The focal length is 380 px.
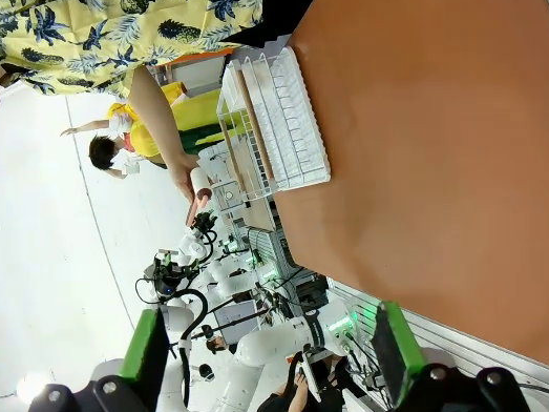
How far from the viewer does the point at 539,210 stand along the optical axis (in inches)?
12.77

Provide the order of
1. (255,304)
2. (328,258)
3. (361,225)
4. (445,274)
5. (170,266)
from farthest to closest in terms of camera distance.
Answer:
1. (255,304)
2. (170,266)
3. (328,258)
4. (361,225)
5. (445,274)

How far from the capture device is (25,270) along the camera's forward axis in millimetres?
3976

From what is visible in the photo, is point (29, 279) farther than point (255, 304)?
Yes

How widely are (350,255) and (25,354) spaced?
185.08 inches

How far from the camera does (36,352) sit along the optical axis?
382.1 centimetres

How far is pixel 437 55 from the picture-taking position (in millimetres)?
404

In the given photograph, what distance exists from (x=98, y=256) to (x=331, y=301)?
3.858m

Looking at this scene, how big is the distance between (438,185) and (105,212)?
4585 mm

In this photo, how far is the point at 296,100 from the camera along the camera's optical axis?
0.856 m

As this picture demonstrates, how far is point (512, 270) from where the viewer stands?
1.249 feet

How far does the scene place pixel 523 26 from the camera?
0.273 m

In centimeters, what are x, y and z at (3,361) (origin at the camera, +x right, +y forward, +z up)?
(-342.5, 363.4, -191.1)

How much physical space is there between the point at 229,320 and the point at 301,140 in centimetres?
257.9

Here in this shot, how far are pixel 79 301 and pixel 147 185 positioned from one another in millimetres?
1696

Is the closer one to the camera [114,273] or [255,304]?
[255,304]

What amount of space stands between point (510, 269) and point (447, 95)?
0.221 meters

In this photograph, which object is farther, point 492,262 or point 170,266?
point 170,266

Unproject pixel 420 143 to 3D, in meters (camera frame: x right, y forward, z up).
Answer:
(0.202, 0.497, 0.088)

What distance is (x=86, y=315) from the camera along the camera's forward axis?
4.137 meters

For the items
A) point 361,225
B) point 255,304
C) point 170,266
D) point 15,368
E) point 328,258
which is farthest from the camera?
point 15,368

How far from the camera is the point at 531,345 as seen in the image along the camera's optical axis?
0.365 metres

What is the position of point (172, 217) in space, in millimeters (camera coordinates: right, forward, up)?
(-1286, 4687, -134)
